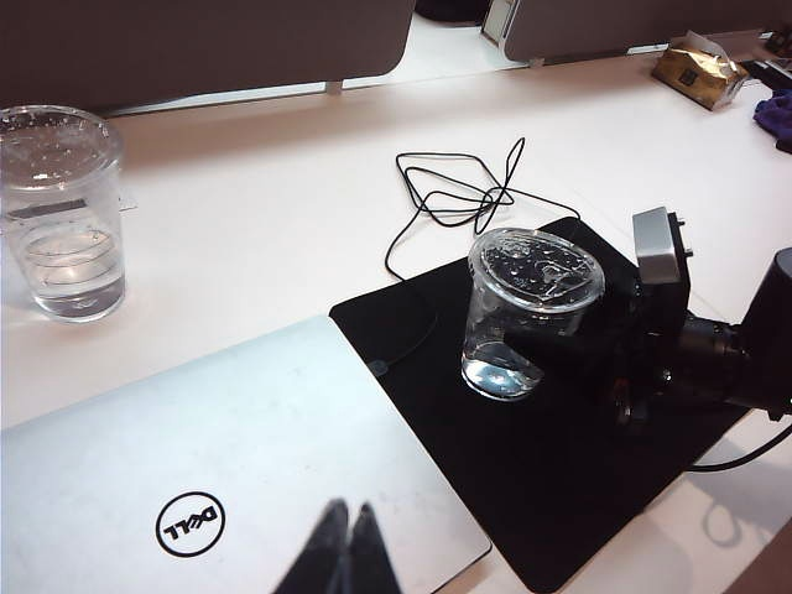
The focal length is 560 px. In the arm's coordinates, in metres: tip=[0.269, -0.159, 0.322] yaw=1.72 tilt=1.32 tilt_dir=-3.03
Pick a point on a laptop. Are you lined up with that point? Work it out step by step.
Laptop: at (188, 479)
Where the gripper would land if lowered vertically: below the picture
Error right in the picture ~ -0.090 m
Error up in the picture ~ 0.142 m
Picture right, in the arm's axes = (cos(yaw), sin(yaw)) = (cos(1.72), sin(1.72)) = (-0.149, 0.989)
Picture up, in the arm's axes = (-sin(yaw), cos(yaw)) = (-0.989, -0.149)
Move = error right * picture right + error up * picture up = -0.090 * (-0.149, 0.989) + 0.142 * (-0.989, -0.149) = (-0.127, -0.110) m
Goal = tip + move = (0.269, -0.159) + (-0.127, -0.110) = (0.142, -0.269) m
Length of the move = sqrt((-0.127)**2 + (-0.110)**2) = 0.168 m
Lined up (within 0.02 m)? 0.168 >= 0.02, so no
